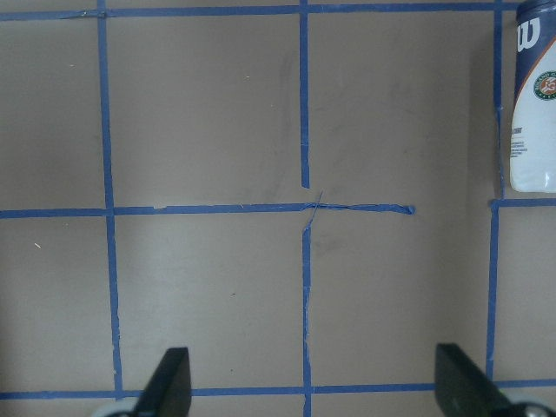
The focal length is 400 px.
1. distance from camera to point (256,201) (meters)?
0.504 meters.
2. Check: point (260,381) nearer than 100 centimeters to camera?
Yes.
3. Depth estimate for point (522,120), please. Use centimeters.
45.5 centimeters.
